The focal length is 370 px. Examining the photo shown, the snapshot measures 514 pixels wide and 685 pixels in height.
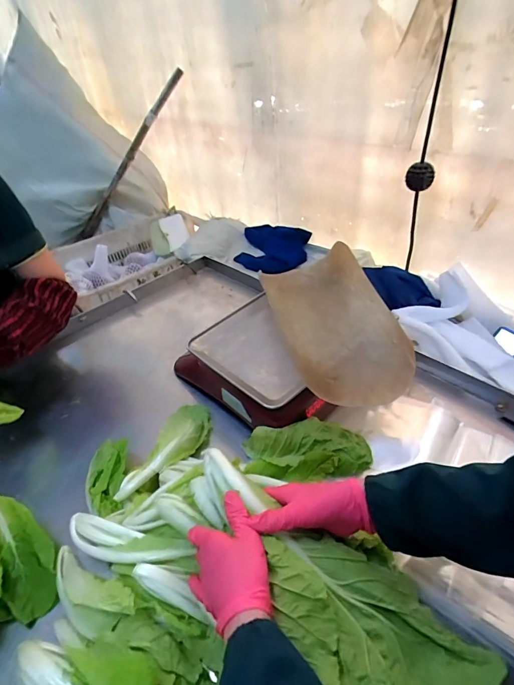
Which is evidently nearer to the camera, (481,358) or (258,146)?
(481,358)

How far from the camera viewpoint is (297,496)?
0.424m

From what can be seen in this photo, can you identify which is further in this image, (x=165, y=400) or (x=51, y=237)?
(x=51, y=237)

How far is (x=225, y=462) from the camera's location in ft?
1.487

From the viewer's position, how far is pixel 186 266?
1102mm

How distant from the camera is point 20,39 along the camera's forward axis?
150.0cm

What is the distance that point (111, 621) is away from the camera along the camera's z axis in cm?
42.9

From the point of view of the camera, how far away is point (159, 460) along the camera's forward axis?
1.952ft

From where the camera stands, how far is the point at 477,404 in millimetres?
681

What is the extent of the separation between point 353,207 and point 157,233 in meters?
0.737

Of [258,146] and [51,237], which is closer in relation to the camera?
[258,146]

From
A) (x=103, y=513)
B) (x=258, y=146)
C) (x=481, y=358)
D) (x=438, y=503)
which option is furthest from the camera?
(x=258, y=146)

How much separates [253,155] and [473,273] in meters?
0.735

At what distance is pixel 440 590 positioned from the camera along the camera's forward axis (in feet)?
1.480

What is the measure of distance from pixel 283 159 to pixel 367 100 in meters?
0.332

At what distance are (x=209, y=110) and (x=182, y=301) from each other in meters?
0.681

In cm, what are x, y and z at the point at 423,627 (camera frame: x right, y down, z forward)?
(16.3, 28.0, 36.5)

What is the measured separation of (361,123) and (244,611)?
3.194 feet

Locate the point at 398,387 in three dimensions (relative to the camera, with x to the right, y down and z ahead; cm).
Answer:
(20.7, 6.6, 54.5)

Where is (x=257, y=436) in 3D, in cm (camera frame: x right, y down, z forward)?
(0.1, 14.7, 58.4)

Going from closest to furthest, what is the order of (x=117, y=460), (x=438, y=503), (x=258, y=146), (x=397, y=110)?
1. (x=438, y=503)
2. (x=117, y=460)
3. (x=397, y=110)
4. (x=258, y=146)

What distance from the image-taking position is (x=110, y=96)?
5.355ft

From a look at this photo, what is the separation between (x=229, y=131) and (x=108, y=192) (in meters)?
0.577
